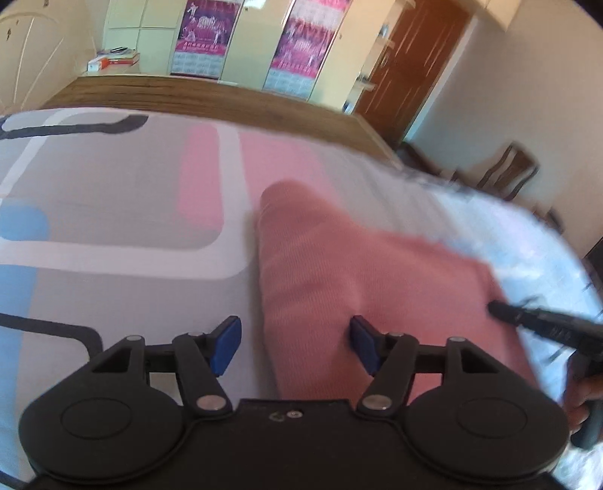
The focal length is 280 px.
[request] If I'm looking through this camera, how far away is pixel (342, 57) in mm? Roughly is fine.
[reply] 1778 mm
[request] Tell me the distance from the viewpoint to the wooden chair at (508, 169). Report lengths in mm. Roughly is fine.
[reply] 1801 mm
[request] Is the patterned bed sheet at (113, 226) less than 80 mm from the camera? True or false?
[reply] false
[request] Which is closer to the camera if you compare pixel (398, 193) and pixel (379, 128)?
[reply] pixel (398, 193)
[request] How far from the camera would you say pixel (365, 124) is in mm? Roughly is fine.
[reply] 1666 mm
